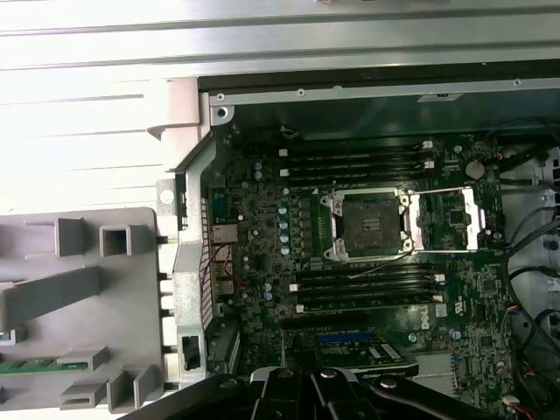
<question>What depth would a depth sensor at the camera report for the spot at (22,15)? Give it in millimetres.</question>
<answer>385 millimetres</answer>
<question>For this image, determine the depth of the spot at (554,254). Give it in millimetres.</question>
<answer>371 millimetres</answer>
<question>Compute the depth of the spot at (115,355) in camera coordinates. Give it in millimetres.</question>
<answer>367 millimetres</answer>
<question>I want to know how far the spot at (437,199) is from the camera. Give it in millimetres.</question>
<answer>365 millimetres</answer>
